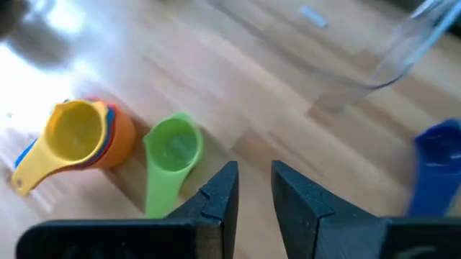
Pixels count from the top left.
If the image is cropped to the columns between its left edge and the yellow measuring cup at <69, 142>'s center, is the green cup at <173, 140>'s center inside the crop?
no
Putting the yellow measuring cup at <69, 142> into the spot the green cup at <173, 140> currently occupies means moving it which way in the image, left or right?
right
